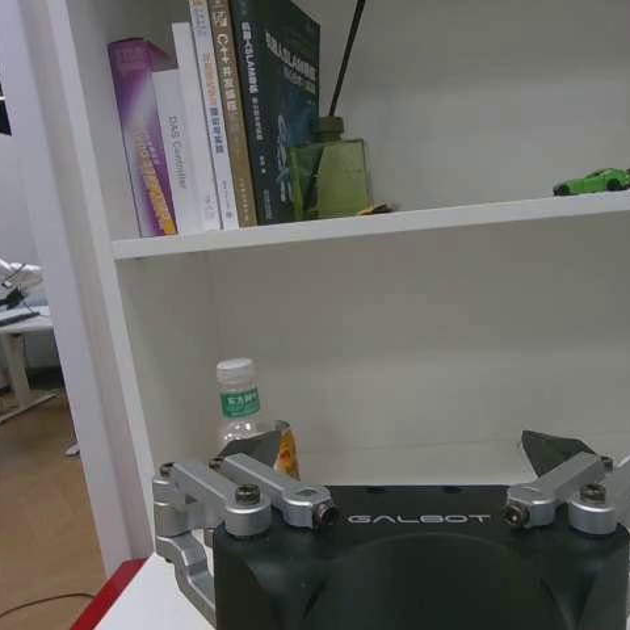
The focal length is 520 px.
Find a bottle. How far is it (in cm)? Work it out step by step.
Location: (331, 180)
Edges: (291, 170), (367, 163)
Span in the image = sqrt((367 - 291)^2 + (170 - 163)^2) = 76 px
Real span ≈ 8.9 cm
Depth = focal length * real span / span in the image = 520 * 8.9 / 76 = 60.9 cm
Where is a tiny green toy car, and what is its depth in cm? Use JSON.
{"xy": [603, 180], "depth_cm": 51.4}
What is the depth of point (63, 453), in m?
2.896
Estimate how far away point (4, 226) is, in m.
4.177
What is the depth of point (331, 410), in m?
0.789
